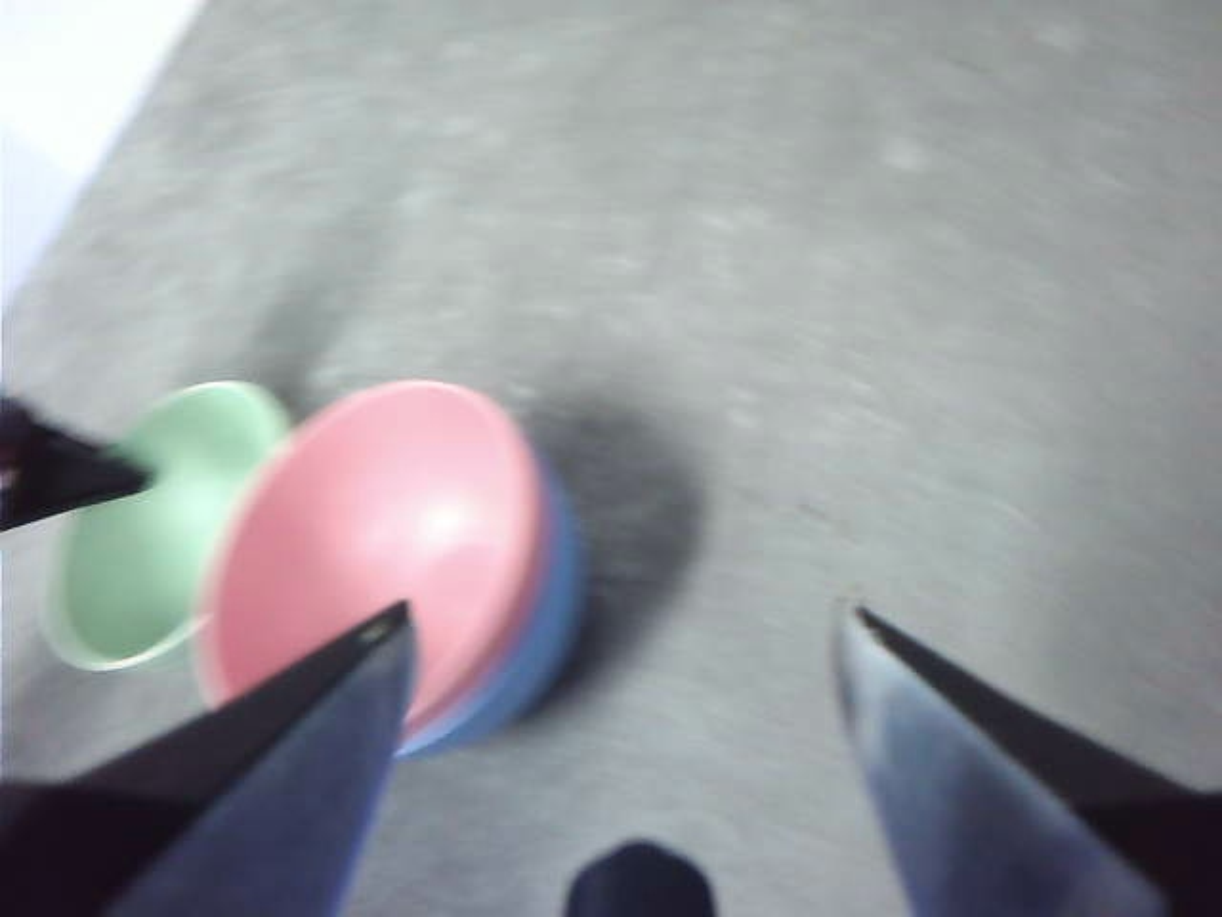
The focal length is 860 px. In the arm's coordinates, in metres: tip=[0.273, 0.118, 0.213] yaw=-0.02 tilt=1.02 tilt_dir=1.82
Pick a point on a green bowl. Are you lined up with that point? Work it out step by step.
Green bowl: at (146, 526)
Going straight down, the gripper lands at: (858, 850)
Gap right in the picture: about -0.344 m
Gap up in the picture: about 0.170 m
Picture right, in the arm's axes = (cos(yaw), sin(yaw)) = (cos(-0.02), sin(-0.02)) = (1.000, -0.020)
Picture up, in the arm's axes = (-sin(yaw), cos(yaw)) = (0.020, 1.000)
Move = gap right * picture right + gap up * picture up = -0.344 * (1.000, -0.020) + 0.170 * (0.020, 1.000) = (-0.341, 0.177) m
Goal = tip + move = (0.273, 0.118) + (-0.341, 0.177) = (-0.068, 0.295) m
Distance to move = sqrt((-0.341)^2 + 0.177^2) = 0.384 m
Lined up (within 0.02 m)? 0.384 >= 0.02, so no
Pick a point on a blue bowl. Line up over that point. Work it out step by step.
Blue bowl: at (545, 612)
Going straight down, the gripper lands at: (858, 850)
Gap right in the picture: about -0.087 m
Gap up in the picture: about 0.070 m
Picture right, in the arm's axes = (cos(yaw), sin(yaw)) = (cos(-0.02), sin(-0.02)) = (1.000, -0.020)
Picture up, in the arm's axes = (-sin(yaw), cos(yaw)) = (0.020, 1.000)
Move = gap right * picture right + gap up * picture up = -0.087 * (1.000, -0.020) + 0.070 * (0.020, 1.000) = (-0.086, 0.072) m
Goal = tip + move = (0.273, 0.118) + (-0.086, 0.072) = (0.187, 0.190) m
Distance to move = sqrt((-0.086)^2 + 0.072^2) = 0.112 m
Lined up before moving (within 0.02 m)? 0.112 >= 0.02, so no
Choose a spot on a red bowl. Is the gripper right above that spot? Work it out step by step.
Red bowl: at (375, 533)
Going straight down, the gripper lands at: (858, 850)
Gap right in the picture: about -0.194 m
Gap up in the picture: about 0.137 m
Picture right, in the arm's axes = (cos(yaw), sin(yaw)) = (cos(-0.02), sin(-0.02)) = (1.000, -0.020)
Picture up, in the arm's axes = (-sin(yaw), cos(yaw)) = (0.020, 1.000)
Move = gap right * picture right + gap up * picture up = -0.194 * (1.000, -0.020) + 0.137 * (0.020, 1.000) = (-0.191, 0.141) m
Goal = tip + move = (0.273, 0.118) + (-0.191, 0.141) = (0.082, 0.259) m
Distance to move = sqrt((-0.191)^2 + 0.141^2) = 0.237 m
Lined up (within 0.02 m)? 0.237 >= 0.02, so no
